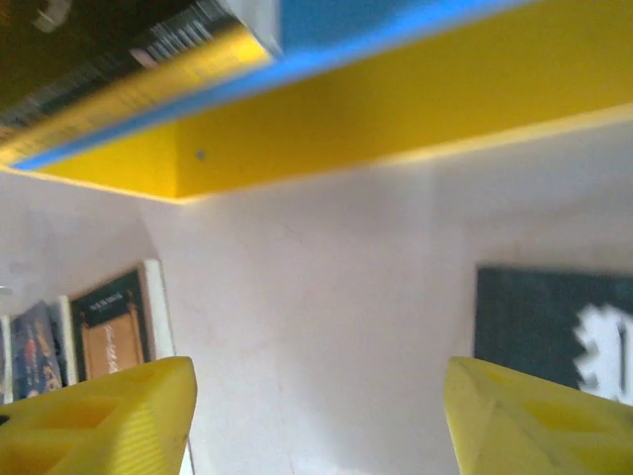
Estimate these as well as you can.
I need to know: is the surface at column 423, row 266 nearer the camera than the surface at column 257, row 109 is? yes
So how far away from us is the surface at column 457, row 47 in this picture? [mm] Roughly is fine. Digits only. 233
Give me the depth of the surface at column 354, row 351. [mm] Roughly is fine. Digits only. 262
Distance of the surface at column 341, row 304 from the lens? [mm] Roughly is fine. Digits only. 270
